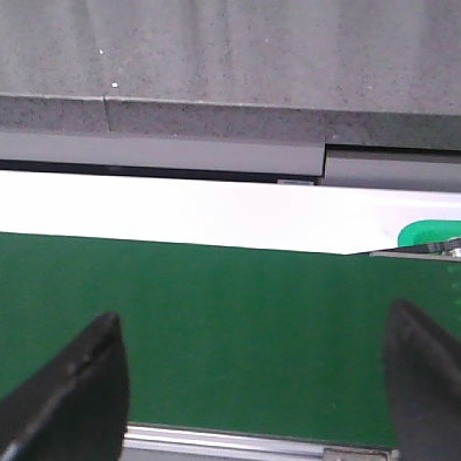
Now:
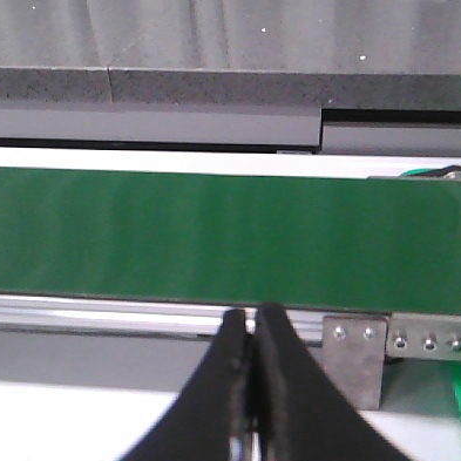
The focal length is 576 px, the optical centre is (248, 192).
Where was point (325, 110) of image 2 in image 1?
[329, 145]
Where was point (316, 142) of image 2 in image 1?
[318, 172]
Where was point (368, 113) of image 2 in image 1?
[374, 144]
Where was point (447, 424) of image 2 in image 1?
out of view
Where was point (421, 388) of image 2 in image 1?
out of view
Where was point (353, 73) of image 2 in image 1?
[359, 110]
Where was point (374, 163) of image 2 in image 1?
[378, 198]
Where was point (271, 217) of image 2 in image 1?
[272, 309]
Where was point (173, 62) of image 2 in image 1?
[171, 91]
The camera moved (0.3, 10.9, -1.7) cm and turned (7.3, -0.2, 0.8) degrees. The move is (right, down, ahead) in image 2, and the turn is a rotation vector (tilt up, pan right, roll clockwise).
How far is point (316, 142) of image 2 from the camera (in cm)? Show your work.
Same point in image 1: (318, 172)
Lens distortion: small
Without the rotation = (318, 172) rotated by (-7.3, 0.2, -0.8) degrees = (321, 245)
Shift in y = 245 - 142 = 103 px
Pixels from centre = 245 - 192 = 53 px
Depth = (focal length * move down - pixels from centre * move ahead) / shift = (576 * 10.9 - 53 * (-1.7)) / 103 = (6278.4 - (-90.1)) / 103 = 6368.5 / 103 = 61.8 cm
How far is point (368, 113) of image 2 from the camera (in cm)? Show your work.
Same point in image 1: (374, 144)
Lens distortion: small
Without the rotation = (374, 144) rotated by (-7.3, 0.2, -0.8) degrees = (376, 216)
Shift in y = 216 - 113 = 103 px
Pixels from centre = 216 - 192 = 24 px
Depth = (focal length * move down - pixels from centre * move ahead) / shift = (576 * 10.9 - 24 * (-1.7)) / 103 = (6278.4 - (-40.8)) / 103 = 6319.2 / 103 = 61.4 cm
